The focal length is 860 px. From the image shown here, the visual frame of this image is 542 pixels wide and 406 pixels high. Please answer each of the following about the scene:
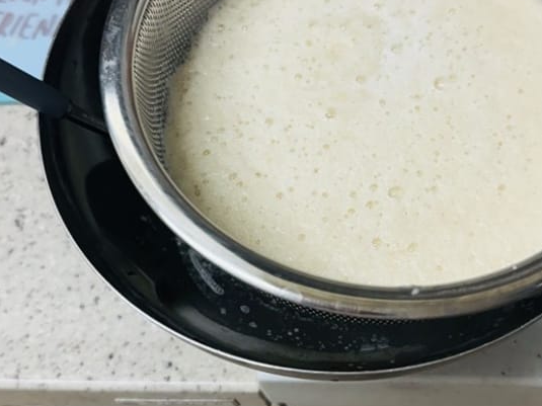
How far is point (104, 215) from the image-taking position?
1.62 ft

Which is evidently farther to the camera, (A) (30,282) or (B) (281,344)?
(A) (30,282)

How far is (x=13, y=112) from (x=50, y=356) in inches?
7.1

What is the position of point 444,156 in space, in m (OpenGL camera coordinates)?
(0.10, 0.03, -0.49)

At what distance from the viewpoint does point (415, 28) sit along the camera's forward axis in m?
0.54

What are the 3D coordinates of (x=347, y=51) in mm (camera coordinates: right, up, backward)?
(47, 94, -527)

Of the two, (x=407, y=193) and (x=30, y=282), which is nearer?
(x=407, y=193)

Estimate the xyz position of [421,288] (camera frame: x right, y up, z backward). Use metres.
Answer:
(0.07, -0.04, -0.40)

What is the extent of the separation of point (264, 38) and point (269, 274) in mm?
195

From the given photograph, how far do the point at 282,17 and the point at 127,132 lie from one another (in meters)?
0.15

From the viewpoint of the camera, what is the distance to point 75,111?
0.49 metres

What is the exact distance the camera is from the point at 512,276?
1.30 feet

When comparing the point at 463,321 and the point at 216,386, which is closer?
the point at 463,321

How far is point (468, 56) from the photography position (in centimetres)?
52

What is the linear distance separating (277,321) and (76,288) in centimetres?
16

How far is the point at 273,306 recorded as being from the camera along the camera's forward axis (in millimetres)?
475

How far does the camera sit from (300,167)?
0.49 m

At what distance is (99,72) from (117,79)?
0.03 metres

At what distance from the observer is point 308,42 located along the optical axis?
531mm

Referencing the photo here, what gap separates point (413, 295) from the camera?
391 millimetres

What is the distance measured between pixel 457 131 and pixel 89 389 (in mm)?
281
